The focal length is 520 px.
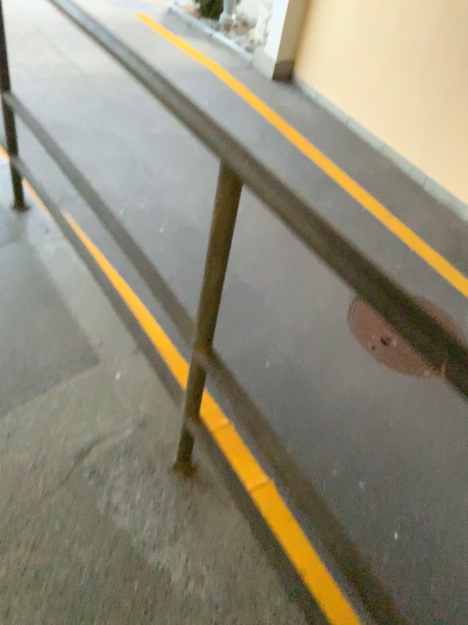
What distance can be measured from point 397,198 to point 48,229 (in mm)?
3364

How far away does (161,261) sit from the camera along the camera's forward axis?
3391 millimetres

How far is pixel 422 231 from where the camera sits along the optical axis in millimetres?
4398

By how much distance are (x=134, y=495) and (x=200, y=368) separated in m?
0.48

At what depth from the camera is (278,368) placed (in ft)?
10.1

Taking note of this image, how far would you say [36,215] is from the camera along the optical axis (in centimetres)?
220

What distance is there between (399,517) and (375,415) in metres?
0.58

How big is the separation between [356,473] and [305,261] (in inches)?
67.2

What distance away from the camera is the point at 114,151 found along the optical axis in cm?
470

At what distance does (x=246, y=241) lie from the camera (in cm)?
406

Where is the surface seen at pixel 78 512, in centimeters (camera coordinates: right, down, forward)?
(-39, 51, 131)

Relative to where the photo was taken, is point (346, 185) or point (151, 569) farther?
point (151, 569)

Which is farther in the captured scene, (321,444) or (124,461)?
(321,444)

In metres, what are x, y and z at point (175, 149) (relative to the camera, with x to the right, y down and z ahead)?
(-0.54, -1.46, 4.89)

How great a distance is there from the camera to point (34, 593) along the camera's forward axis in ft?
3.83

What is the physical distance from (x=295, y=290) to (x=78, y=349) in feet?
6.85

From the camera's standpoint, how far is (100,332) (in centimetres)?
176

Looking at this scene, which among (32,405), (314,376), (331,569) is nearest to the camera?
(32,405)

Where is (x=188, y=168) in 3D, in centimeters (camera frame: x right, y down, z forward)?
(-39, -119, 456)

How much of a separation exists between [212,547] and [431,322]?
971 mm

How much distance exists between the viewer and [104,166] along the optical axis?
441 cm

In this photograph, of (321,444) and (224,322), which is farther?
(224,322)

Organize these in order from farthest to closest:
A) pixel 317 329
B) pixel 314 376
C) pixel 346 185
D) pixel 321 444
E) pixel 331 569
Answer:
1. pixel 317 329
2. pixel 314 376
3. pixel 321 444
4. pixel 331 569
5. pixel 346 185
